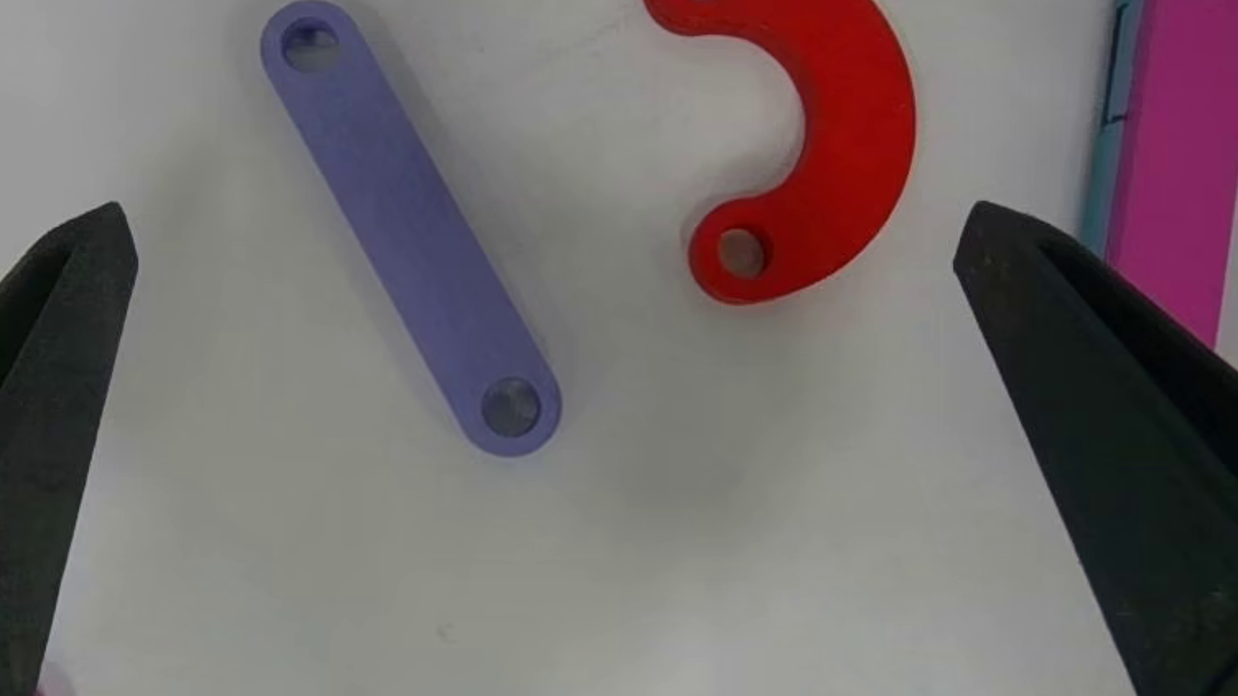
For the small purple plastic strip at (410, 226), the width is 18mm.
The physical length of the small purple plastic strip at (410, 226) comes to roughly 88mm.
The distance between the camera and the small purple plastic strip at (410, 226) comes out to 183mm.
